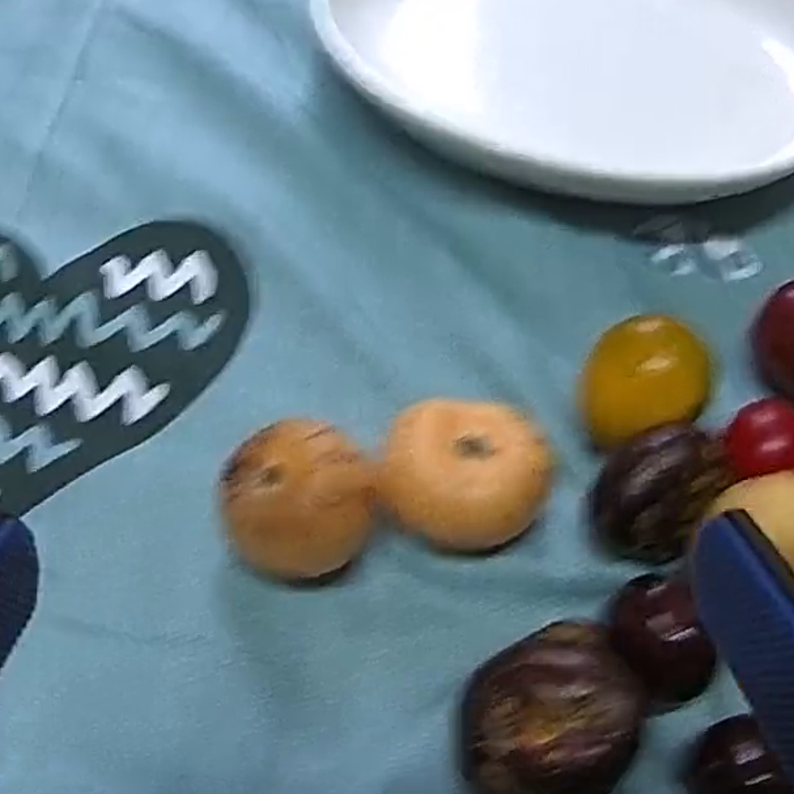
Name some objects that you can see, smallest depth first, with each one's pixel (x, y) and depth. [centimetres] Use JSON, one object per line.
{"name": "yellow fruit", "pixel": [296, 500], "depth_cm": 18.8}
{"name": "yellow fruit", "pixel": [458, 475], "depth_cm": 19.4}
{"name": "yellow fruit", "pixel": [641, 373], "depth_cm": 20.8}

